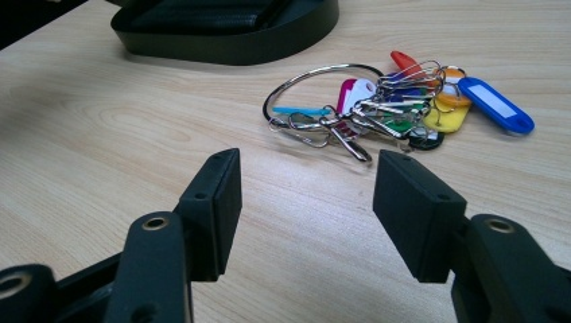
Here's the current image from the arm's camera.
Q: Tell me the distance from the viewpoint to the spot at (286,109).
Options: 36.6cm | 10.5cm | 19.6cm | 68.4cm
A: 19.6cm
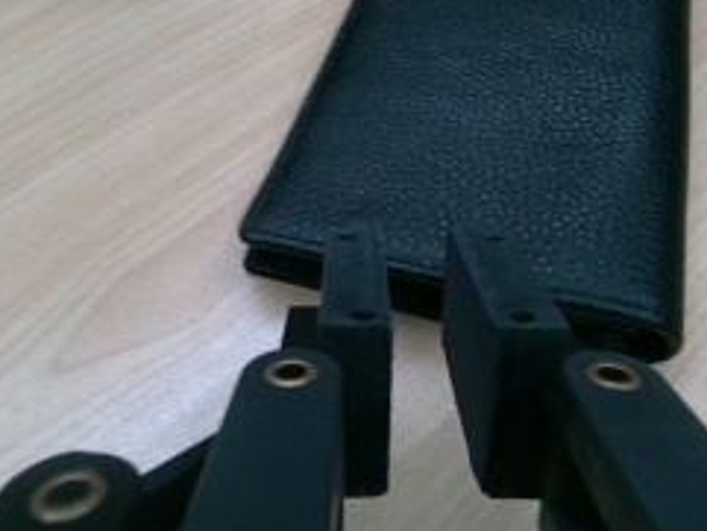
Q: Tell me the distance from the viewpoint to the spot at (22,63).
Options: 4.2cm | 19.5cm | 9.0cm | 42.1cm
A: 19.5cm
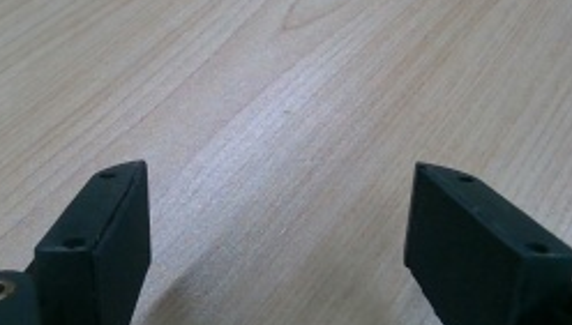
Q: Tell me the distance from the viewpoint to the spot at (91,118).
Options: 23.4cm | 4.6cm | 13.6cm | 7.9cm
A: 13.6cm
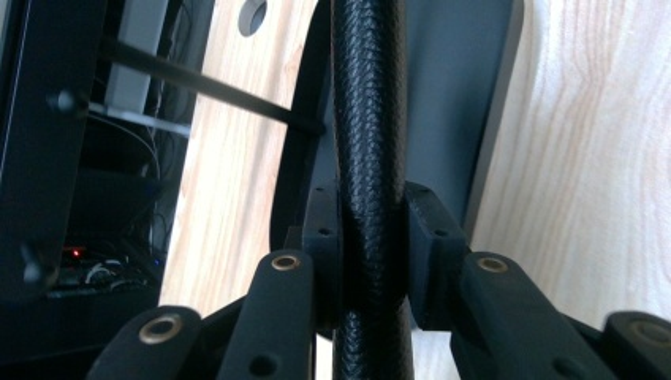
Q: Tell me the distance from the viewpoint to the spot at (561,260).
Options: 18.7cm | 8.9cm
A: 18.7cm
